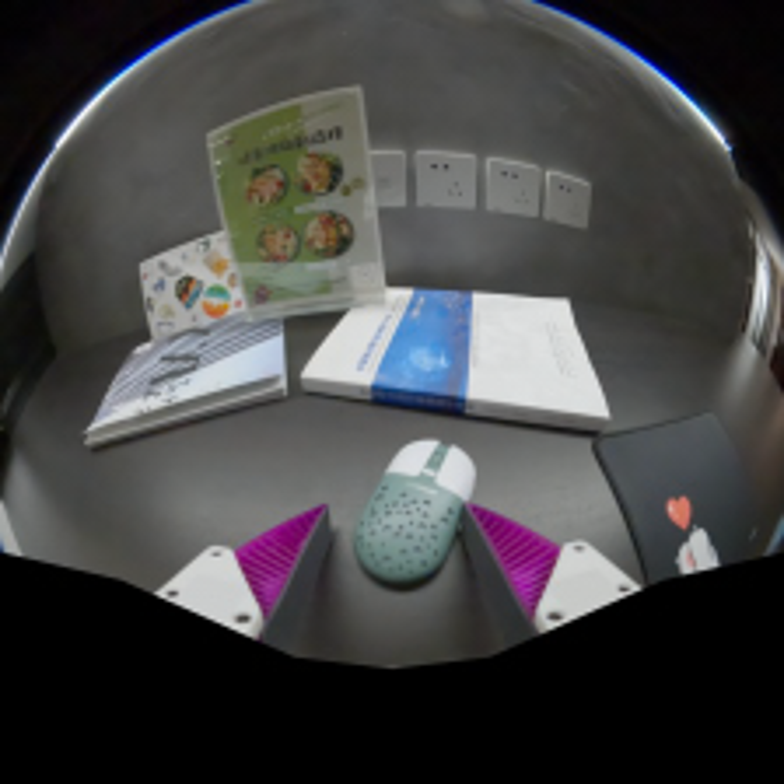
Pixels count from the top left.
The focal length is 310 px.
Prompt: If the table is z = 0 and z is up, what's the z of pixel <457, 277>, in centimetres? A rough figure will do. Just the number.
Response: 4

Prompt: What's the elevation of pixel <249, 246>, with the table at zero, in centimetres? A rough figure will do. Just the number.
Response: 13

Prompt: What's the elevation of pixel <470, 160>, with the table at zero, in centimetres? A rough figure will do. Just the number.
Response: 23

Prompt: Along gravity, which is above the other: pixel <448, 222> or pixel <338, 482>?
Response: pixel <448, 222>

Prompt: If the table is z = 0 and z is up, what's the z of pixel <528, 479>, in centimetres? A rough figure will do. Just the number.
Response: 0

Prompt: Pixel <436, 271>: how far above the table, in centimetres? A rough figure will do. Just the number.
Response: 5

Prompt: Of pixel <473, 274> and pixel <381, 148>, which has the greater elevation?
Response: pixel <381, 148>

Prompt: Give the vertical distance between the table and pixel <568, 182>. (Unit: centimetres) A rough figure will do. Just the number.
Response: 23

